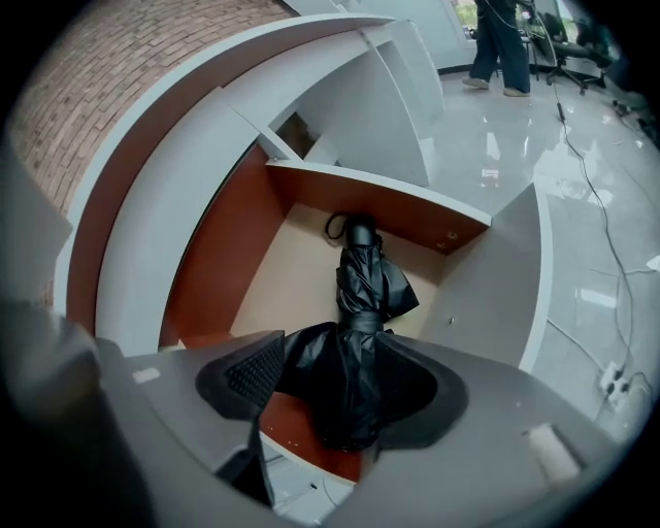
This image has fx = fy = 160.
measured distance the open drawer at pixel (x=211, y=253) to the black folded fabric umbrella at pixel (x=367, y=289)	0.189 m
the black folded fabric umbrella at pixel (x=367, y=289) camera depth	0.163 m
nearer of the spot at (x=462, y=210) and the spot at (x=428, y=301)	the spot at (x=462, y=210)
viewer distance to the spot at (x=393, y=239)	0.221 m
